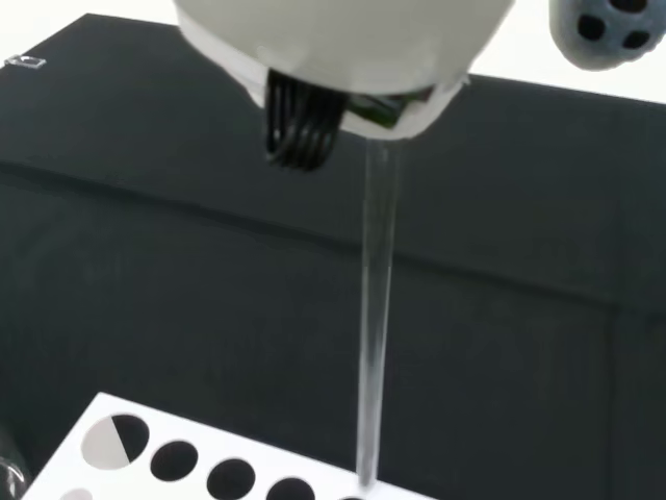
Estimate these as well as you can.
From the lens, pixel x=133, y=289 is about 49.2 centimeters away.
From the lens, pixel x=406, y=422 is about 40.8 centimeters away.
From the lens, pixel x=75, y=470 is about 29.0 centimeters away.
